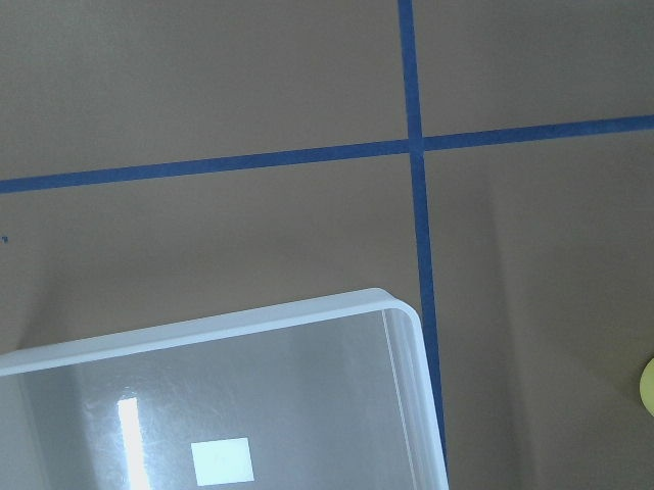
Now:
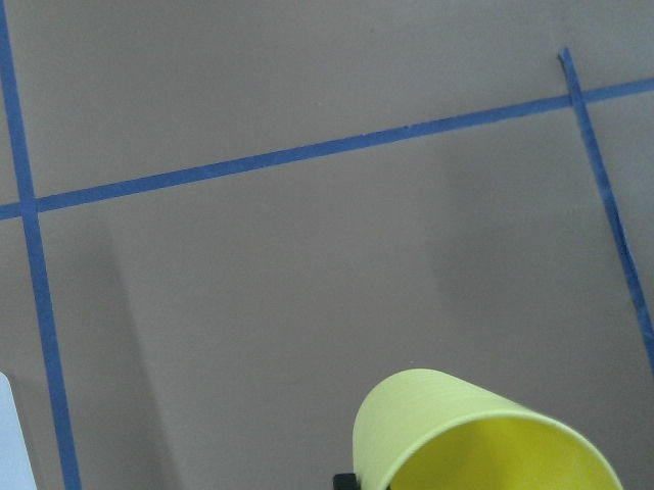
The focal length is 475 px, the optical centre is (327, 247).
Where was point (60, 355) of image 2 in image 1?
[434, 283]
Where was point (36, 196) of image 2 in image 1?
[423, 134]
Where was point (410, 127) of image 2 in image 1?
out of view
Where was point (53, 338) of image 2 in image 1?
[429, 268]
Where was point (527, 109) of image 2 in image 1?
out of view
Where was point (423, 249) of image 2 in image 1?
out of view
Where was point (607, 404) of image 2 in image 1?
out of view
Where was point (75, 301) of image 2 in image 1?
[451, 238]
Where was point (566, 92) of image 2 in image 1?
out of view
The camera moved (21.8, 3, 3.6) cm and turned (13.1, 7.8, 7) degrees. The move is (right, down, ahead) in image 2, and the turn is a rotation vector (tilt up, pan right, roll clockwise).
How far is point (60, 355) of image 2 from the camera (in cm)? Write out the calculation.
In image 1: (434, 283)
Lens distortion: small
Without the rotation = (434, 283) rotated by (-13.1, -7.8, -7) degrees = (381, 384)
Shift in x = 381 - 60 = 321 px
Pixels from centre = 381 - 327 = 54 px
Depth = (focal length * move right - pixels from centre * move ahead) / shift = (475 * 21.8 - 54 * 3.6) / 321 = (10355 - 194.4) / 321 = 10160.6 / 321 = 31.7 cm
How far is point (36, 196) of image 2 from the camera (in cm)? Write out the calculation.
In image 1: (423, 134)
Lens distortion: small
Without the rotation = (423, 134) rotated by (-13.1, -7.8, -7) degrees = (348, 239)
Shift in x = 348 - 36 = 312 px
Pixels from centre = 348 - 327 = 21 px
Depth = (focal length * move right - pixels from centre * move ahead) / shift = (475 * 21.8 - 21 * 3.6) / 312 = (10355 - 75.6) / 312 = 10279.4 / 312 = 32.9 cm
